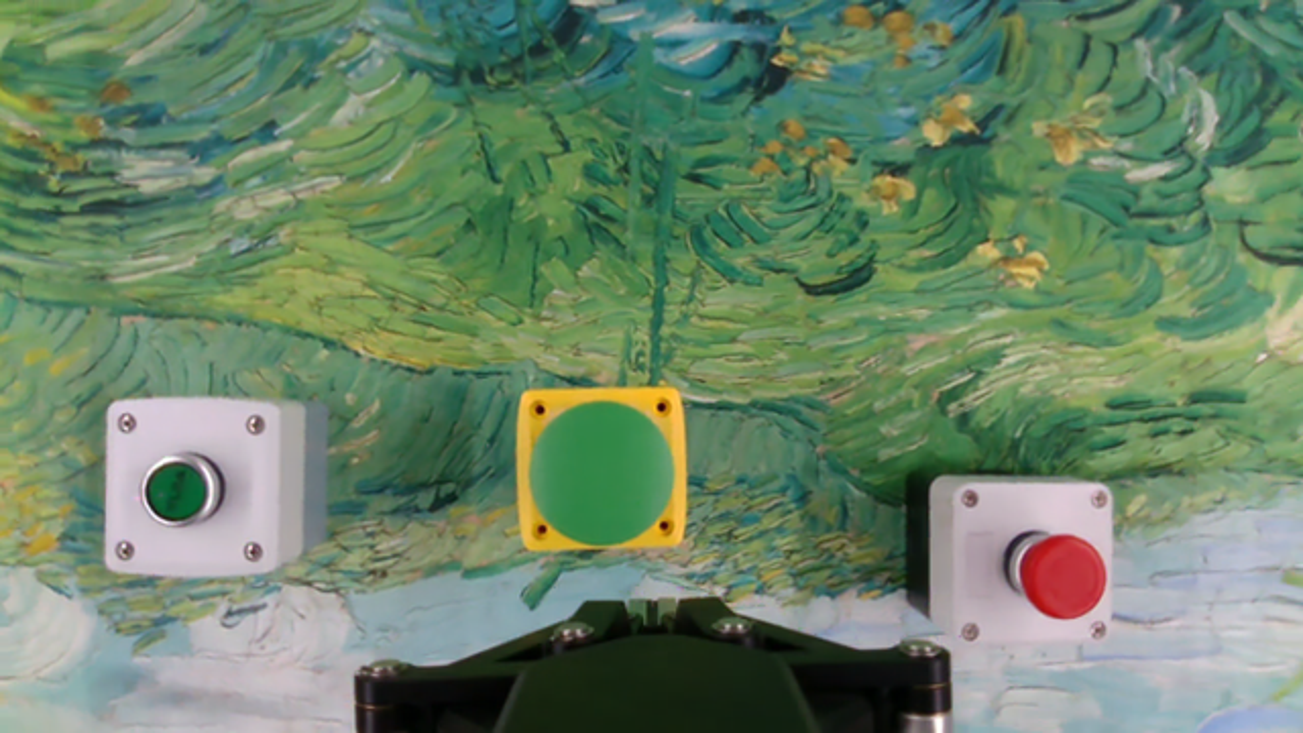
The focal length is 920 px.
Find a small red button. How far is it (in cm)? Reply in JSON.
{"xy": [1061, 573], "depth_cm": 38.0}
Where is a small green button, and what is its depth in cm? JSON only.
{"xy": [603, 459], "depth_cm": 38.3}
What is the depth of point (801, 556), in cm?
47.2
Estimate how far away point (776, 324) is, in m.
0.473
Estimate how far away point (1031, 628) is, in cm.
40.7
